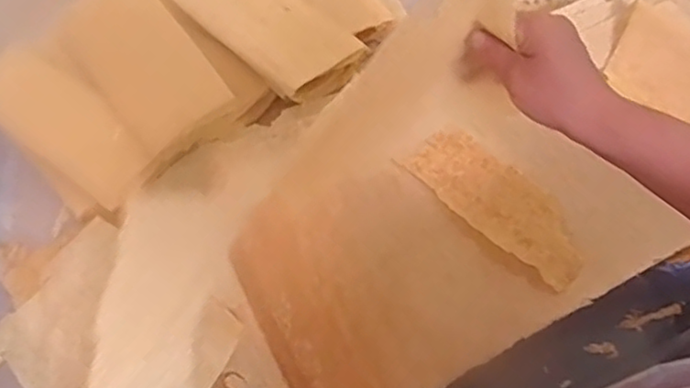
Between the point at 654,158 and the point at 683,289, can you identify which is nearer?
the point at 654,158

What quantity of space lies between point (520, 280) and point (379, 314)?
13.8cm

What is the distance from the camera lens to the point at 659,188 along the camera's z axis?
0.442 metres

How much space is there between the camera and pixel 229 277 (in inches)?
25.66

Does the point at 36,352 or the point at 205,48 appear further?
the point at 205,48

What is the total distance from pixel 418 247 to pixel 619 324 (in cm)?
22.8

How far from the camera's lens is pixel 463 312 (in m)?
0.597

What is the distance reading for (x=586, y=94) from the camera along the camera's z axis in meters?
0.443

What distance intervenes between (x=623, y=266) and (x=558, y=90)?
22.6 centimetres

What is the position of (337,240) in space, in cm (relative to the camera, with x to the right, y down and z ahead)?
(-0.7, 4.8, 65.5)

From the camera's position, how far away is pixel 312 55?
2.487ft

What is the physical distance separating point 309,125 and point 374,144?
8.1 cm

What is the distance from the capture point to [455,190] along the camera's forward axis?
0.643m

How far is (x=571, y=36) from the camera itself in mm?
471

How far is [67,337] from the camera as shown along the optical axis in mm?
698

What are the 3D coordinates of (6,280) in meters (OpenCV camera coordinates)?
(-0.383, 0.099, 0.756)

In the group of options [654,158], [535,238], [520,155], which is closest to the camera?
[654,158]

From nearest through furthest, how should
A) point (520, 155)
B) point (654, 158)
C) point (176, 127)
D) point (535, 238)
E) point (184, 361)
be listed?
point (654, 158) < point (184, 361) < point (535, 238) < point (520, 155) < point (176, 127)

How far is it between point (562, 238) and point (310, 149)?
0.281m

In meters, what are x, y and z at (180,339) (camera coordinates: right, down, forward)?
(-0.133, 0.119, 0.526)

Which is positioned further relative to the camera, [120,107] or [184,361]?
[120,107]

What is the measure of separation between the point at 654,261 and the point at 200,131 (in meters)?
0.505

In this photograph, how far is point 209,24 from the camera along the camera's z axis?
80.0 centimetres
